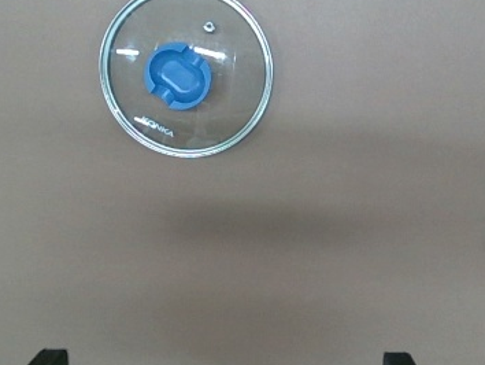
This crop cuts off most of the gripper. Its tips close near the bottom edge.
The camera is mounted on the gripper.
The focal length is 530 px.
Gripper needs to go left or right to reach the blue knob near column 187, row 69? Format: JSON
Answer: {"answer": "left"}
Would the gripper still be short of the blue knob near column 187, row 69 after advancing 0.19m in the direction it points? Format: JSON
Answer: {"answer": true}
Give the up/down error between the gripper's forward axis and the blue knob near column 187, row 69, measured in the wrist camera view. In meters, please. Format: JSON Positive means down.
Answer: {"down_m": -0.117}
